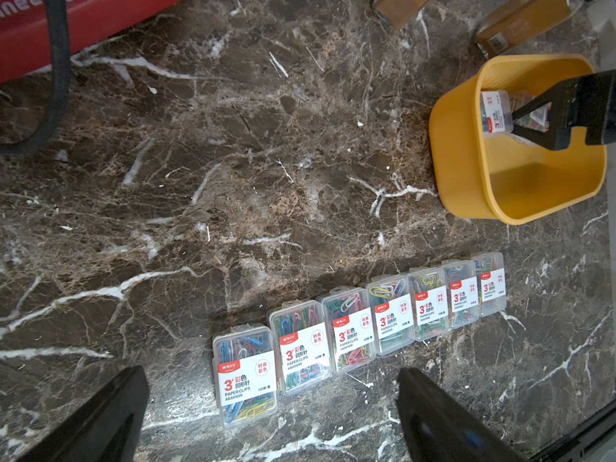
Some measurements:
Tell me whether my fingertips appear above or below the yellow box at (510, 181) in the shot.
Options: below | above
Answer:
below
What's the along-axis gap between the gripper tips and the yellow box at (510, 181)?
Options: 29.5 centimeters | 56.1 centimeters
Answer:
29.5 centimeters
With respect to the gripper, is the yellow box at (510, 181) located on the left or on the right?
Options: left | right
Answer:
right
